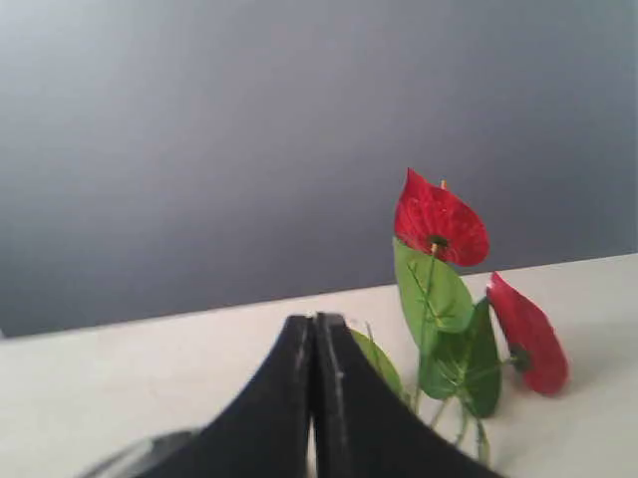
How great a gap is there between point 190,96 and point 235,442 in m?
0.881

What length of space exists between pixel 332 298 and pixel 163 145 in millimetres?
467

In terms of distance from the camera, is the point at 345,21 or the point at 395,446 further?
the point at 345,21

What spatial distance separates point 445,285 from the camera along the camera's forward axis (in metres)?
0.455

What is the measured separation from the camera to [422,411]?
0.434 metres

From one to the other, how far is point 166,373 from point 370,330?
240 mm

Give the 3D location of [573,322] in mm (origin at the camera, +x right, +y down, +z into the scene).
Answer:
(273, 110, 528)

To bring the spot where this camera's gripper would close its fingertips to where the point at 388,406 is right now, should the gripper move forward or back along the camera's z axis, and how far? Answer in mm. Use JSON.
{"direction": "back", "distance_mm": 43}

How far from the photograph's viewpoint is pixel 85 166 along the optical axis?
95.1cm

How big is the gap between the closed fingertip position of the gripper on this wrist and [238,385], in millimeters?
433

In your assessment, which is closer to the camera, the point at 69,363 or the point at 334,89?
the point at 69,363

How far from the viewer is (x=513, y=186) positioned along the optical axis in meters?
0.905

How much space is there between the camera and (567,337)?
0.506 meters

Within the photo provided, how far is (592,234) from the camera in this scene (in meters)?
0.922

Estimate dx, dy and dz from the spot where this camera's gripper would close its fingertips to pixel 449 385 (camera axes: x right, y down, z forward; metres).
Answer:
(0.118, 0.117, 0.321)

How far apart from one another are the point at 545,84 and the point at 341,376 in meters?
0.879

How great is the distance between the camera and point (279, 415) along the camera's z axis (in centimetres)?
7.4

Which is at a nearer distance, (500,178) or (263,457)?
(263,457)

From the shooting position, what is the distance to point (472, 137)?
875mm

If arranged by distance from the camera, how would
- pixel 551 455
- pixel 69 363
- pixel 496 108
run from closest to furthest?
pixel 551 455 → pixel 69 363 → pixel 496 108

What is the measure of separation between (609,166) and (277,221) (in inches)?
24.00

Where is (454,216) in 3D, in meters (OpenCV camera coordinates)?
(0.132, -0.002, 0.477)

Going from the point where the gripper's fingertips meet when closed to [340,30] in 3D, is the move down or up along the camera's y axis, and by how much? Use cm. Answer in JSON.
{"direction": "up", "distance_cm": 34.9}

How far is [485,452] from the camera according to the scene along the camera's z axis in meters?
0.385

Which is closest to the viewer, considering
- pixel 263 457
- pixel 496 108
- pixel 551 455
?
pixel 263 457

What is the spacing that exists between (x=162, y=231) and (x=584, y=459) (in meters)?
0.821

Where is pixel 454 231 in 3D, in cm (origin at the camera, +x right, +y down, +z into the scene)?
(13.3, 1.2, 48.0)
